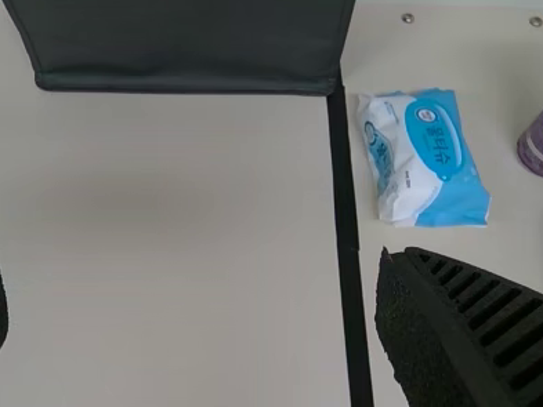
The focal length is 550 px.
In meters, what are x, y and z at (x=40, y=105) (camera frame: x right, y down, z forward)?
(-0.226, -0.096, 0.518)

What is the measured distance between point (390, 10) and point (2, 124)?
424 millimetres

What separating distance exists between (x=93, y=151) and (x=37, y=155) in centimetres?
5.1

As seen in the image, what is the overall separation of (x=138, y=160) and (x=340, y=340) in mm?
241

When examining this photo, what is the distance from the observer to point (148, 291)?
1.447 ft

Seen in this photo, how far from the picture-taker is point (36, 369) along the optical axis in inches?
15.91

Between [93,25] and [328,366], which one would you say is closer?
[328,366]

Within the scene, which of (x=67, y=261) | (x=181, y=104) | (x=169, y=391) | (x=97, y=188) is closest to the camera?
(x=169, y=391)

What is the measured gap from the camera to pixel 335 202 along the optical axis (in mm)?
495

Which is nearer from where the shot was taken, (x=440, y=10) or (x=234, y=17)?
(x=234, y=17)

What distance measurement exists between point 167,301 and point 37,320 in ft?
0.347

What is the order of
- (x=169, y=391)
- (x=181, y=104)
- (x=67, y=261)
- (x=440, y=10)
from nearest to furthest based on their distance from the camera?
(x=169, y=391) < (x=67, y=261) < (x=181, y=104) < (x=440, y=10)

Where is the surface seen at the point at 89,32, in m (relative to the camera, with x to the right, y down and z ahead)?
(-0.160, -0.150, 0.471)

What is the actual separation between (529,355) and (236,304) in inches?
14.70

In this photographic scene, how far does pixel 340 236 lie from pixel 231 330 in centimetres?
12.7

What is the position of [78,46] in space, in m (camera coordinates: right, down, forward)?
(-0.176, -0.143, 0.486)

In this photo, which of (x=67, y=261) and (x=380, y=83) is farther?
(x=380, y=83)

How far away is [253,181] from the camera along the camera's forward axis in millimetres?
498

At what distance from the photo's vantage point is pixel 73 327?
0.422 meters

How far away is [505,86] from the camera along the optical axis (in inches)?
22.67

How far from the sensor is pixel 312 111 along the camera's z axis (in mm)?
540

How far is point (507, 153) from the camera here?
537 mm

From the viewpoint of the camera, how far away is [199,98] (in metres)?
0.536
